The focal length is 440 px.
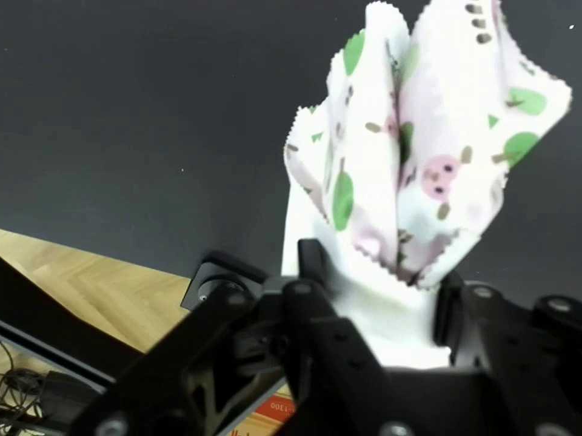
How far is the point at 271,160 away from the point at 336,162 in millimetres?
262

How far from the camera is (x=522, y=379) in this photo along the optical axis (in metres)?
0.084

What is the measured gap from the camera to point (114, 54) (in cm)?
35.6

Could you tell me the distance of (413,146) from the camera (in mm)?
129

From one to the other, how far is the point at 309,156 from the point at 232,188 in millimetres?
260

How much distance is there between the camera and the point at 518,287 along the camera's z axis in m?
0.448

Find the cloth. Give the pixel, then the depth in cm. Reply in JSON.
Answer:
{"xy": [430, 152], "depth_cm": 12.4}

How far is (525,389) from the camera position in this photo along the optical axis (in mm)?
81

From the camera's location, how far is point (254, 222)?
1.423 ft

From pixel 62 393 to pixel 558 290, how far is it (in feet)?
6.112

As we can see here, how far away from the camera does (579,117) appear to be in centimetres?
35.1

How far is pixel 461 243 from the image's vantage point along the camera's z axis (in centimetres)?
12.3

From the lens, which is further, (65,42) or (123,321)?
(123,321)

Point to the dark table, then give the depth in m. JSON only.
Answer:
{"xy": [109, 122], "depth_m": 0.389}

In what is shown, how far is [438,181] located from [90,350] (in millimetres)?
255

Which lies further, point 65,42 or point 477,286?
point 65,42

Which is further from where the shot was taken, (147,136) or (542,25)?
(147,136)

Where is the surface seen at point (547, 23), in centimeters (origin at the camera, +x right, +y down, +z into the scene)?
(18.1, -13.8, 31.7)

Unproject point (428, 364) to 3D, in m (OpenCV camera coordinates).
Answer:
(0.043, 0.046, 0.141)
